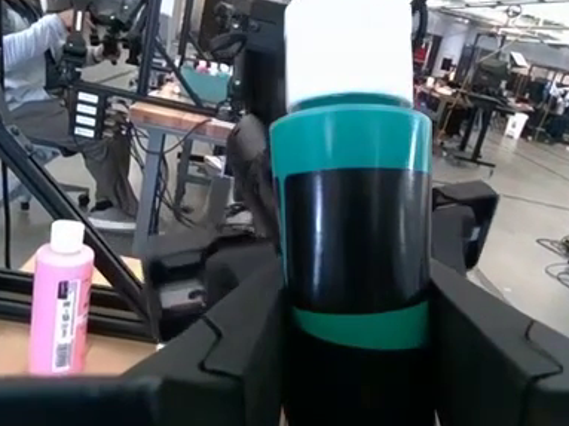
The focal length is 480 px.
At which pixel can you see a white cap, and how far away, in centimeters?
[351,37], 8.7 centimeters

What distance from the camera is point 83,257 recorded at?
46.2 cm

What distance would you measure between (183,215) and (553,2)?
14.950 ft

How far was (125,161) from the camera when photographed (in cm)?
218.1

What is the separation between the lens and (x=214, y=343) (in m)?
0.067

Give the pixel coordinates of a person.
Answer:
[24,23]

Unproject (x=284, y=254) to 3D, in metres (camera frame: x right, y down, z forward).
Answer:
(0.000, 0.008, 0.096)

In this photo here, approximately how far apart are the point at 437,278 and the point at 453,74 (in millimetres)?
5779

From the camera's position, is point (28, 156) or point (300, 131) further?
point (28, 156)

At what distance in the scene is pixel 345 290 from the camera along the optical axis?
3.35 inches

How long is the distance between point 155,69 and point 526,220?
384.0 centimetres

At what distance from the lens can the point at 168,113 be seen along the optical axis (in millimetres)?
1767

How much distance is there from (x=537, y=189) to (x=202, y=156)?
12.143ft

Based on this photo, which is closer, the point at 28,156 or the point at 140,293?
the point at 28,156

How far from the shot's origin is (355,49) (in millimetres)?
87

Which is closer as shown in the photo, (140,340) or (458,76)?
(140,340)

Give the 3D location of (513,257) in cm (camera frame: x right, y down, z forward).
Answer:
(172.6, 33.4, 354.9)

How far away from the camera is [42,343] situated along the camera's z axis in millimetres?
476

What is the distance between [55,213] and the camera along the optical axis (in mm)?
518
